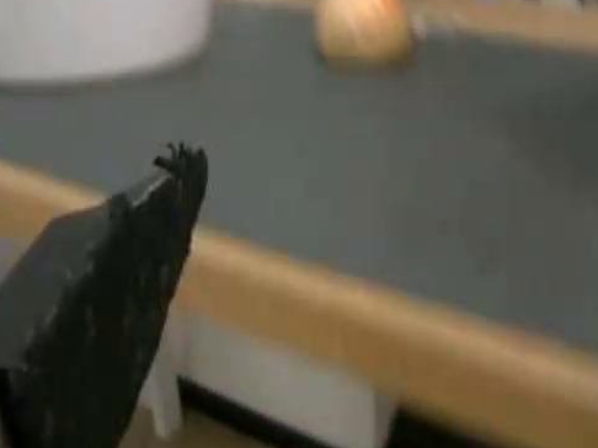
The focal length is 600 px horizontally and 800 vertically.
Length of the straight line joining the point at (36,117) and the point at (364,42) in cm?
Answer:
~24 cm
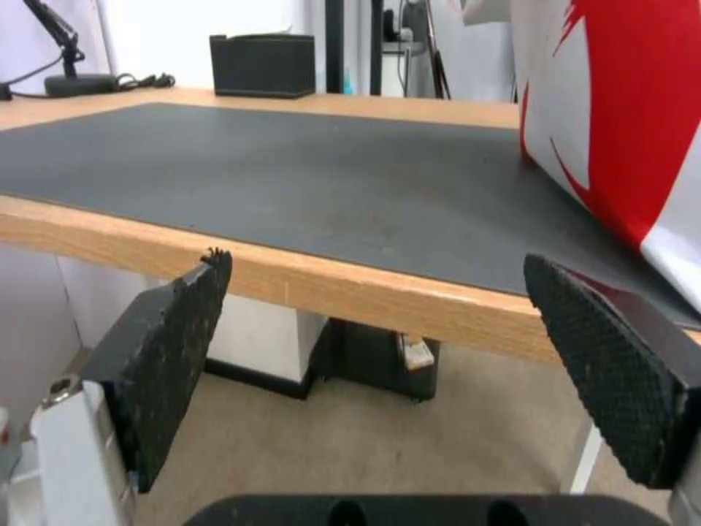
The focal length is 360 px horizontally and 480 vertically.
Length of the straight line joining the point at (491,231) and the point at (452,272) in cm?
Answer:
~7 cm
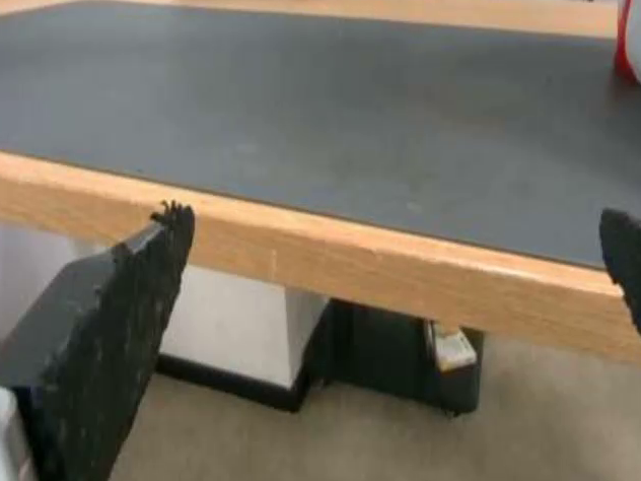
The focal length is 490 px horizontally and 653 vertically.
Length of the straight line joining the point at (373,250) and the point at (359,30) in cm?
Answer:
~37 cm
